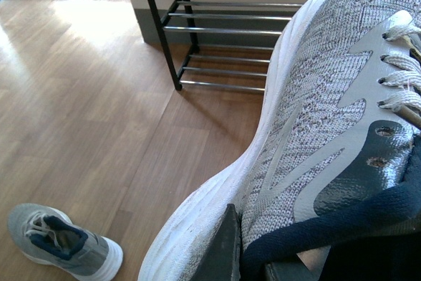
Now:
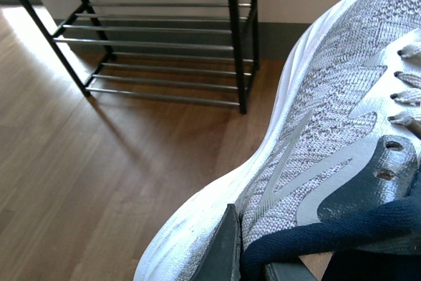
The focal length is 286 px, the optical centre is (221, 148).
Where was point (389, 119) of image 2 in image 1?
moved
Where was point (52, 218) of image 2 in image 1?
hidden
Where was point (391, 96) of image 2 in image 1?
moved
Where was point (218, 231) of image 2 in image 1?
on the gripper
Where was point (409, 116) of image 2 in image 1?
moved
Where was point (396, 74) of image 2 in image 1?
moved
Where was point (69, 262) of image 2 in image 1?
hidden
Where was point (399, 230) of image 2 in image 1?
on the gripper
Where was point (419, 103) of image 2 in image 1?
moved
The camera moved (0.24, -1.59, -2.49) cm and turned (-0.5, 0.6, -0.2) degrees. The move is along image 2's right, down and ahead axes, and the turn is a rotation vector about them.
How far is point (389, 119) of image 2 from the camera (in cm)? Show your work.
Match in image 1: it moved, so can't triangulate
Depth ≈ 8.6 cm
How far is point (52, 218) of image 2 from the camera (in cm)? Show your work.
Match in image 1: hidden, so can't triangulate
Depth ≈ 70.1 cm
